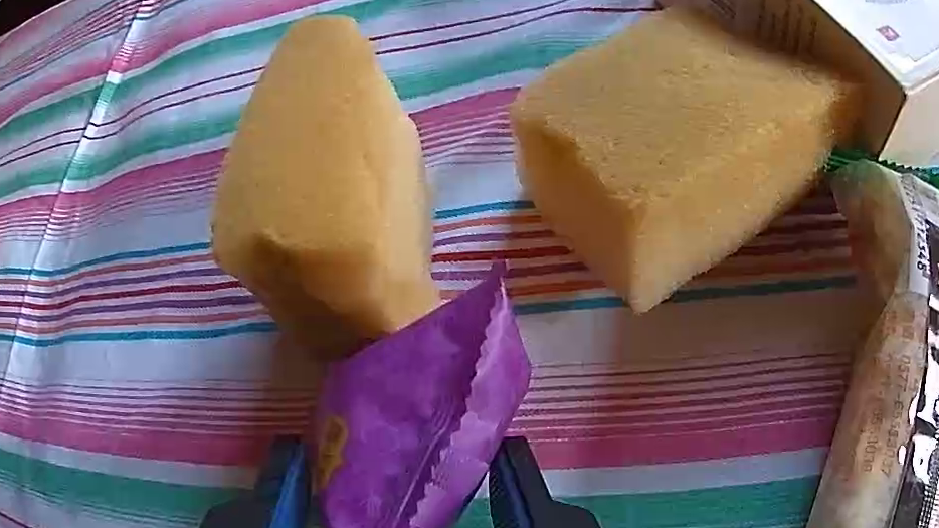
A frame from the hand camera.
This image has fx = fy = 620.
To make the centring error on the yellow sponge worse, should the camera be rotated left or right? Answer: right
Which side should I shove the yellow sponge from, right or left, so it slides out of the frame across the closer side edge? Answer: right
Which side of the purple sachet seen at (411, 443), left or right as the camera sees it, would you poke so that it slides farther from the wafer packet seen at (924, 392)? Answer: right
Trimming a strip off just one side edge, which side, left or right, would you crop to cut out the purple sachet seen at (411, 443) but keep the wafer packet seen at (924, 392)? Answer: left
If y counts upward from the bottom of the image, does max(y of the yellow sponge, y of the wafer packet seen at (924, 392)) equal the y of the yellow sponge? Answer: yes
